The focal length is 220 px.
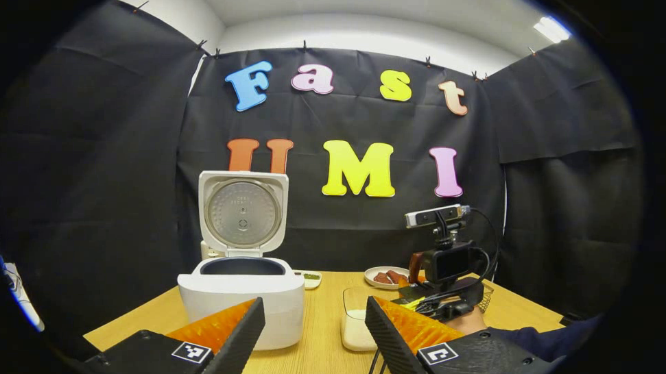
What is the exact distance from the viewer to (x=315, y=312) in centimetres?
47.5

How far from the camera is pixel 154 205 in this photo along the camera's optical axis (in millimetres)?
722

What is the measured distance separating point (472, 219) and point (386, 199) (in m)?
0.474

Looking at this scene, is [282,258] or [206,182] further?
[282,258]

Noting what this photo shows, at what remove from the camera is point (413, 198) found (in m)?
0.962

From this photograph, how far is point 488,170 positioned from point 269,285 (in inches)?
45.62

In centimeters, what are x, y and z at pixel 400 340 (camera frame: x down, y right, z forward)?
(8.4, 3.5, 7.8)

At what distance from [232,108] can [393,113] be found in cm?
82.2

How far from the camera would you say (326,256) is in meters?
0.925

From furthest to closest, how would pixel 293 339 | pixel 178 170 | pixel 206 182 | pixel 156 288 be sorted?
pixel 178 170, pixel 156 288, pixel 206 182, pixel 293 339

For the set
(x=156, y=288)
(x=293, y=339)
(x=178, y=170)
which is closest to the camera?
(x=293, y=339)

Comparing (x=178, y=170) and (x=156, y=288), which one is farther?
(x=178, y=170)

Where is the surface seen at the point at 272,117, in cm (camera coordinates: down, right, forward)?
(-39.6, -29.3, 100.6)

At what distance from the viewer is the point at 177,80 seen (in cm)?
79.8

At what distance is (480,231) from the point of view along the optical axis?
92.8cm

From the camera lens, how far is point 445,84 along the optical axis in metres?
1.024

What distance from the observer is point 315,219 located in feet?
3.107

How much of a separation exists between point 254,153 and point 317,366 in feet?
3.138

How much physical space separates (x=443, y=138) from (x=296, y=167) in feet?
2.452

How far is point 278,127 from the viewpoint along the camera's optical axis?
100.3cm

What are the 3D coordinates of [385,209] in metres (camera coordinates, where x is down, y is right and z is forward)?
(0.111, 0.239, 0.962)

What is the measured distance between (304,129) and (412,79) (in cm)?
70.0

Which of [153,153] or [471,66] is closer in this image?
[153,153]
